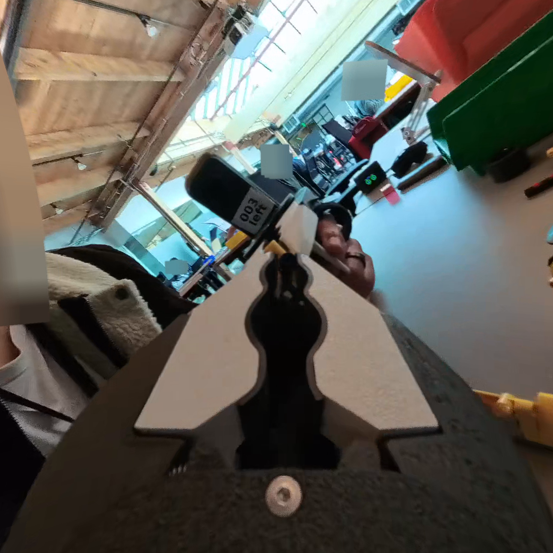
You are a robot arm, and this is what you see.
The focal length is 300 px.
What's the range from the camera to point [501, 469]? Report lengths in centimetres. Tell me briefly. In camera coordinates, point [501, 469] has a depth of 5.3 centimetres.
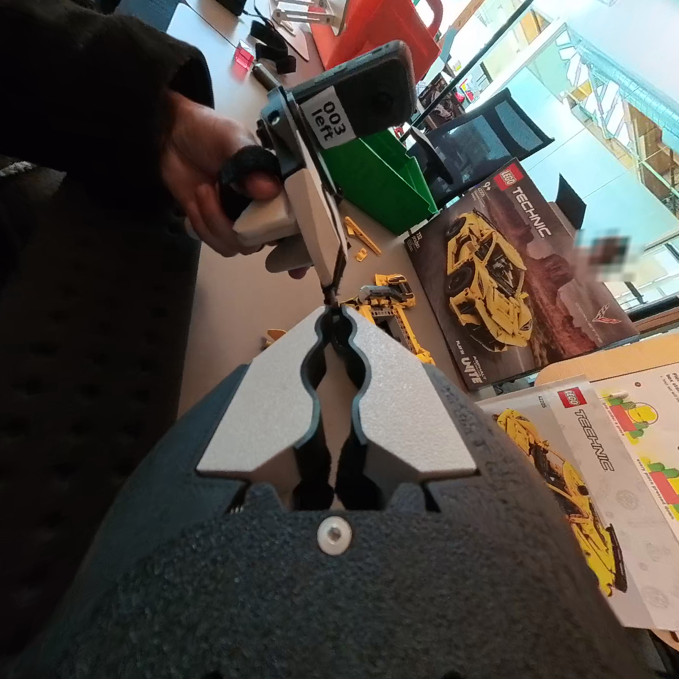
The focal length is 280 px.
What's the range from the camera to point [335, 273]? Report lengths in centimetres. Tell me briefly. In camera coordinates, point [335, 273] has a depth of 15.1 centimetres.
